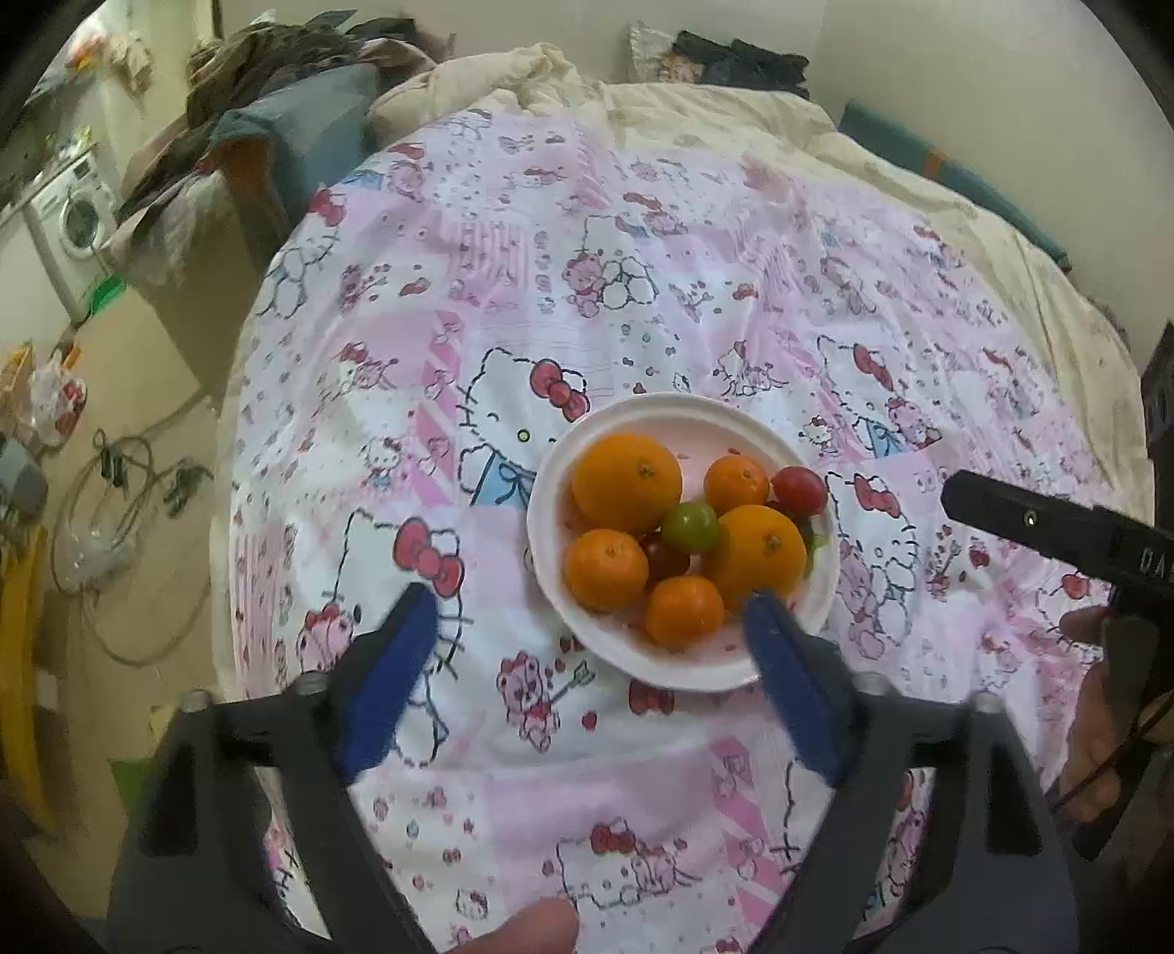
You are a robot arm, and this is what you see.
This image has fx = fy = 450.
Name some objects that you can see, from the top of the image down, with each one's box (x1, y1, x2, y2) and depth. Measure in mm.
white plate: [527, 393, 839, 692]; 316 mm
orange fruit: [571, 432, 682, 536]; 243 mm
orange fruit: [704, 454, 770, 516]; 274 mm
red tomato: [771, 466, 828, 518]; 266 mm
green tomato: [660, 501, 720, 554]; 235 mm
orange fruit: [701, 505, 806, 612]; 228 mm
orange fruit: [563, 528, 649, 612]; 226 mm
red tomato: [640, 531, 690, 587]; 251 mm
orange fruit: [643, 575, 726, 650]; 221 mm

